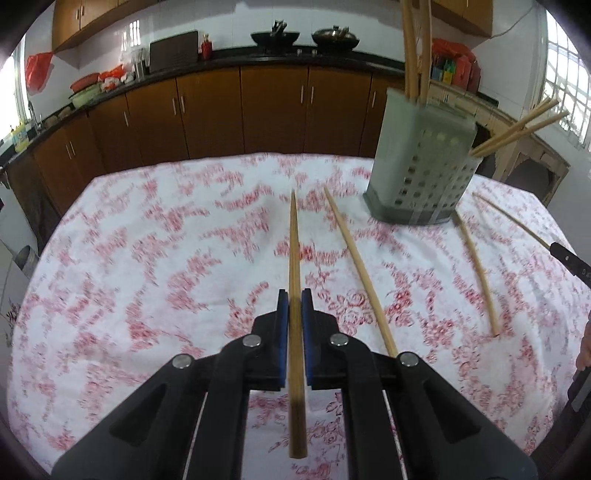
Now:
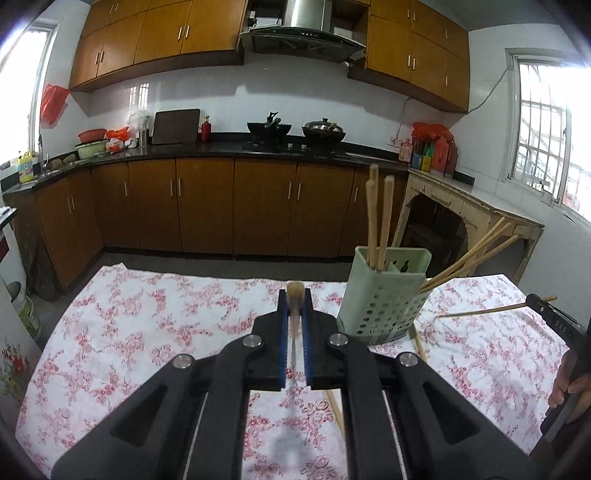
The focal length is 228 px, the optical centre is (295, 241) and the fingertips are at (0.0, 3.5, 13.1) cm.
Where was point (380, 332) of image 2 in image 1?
[422, 207]
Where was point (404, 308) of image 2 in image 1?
[451, 175]
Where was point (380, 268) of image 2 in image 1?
[424, 101]
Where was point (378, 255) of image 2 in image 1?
[420, 85]
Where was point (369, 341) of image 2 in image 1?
[410, 220]
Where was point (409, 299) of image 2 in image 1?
[457, 163]
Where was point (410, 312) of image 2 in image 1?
[457, 185]
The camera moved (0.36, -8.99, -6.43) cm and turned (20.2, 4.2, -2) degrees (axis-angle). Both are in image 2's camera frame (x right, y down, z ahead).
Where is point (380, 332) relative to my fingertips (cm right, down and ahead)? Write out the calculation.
Match in image 1: (422, 207)
Lens distortion: too large to triangulate
Estimated depth ≈ 31.0 cm
Right of the camera ≈ 13.0 cm
Down from the camera ≈ 13.9 cm
From the fingertips = (right, down, depth) - fingertips = (13.0, 13.9, 31.0) - (0.0, 3.5, 13.1) = (13.0, 10.4, 17.9) cm
Between the fingers? no
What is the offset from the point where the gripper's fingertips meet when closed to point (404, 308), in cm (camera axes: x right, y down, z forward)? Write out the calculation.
Match in image 1: (451, 175)
Lens distortion: too large to triangulate
Estimated depth ≈ 28.8 cm
Right of the camera ≈ 15.7 cm
Down from the camera ≈ 9.6 cm
From the fingertips = (right, down, depth) - fingertips = (15.7, 9.6, 28.8) - (0.0, 3.5, 13.1) = (15.7, 6.1, 15.7) cm
Between the fingers? no
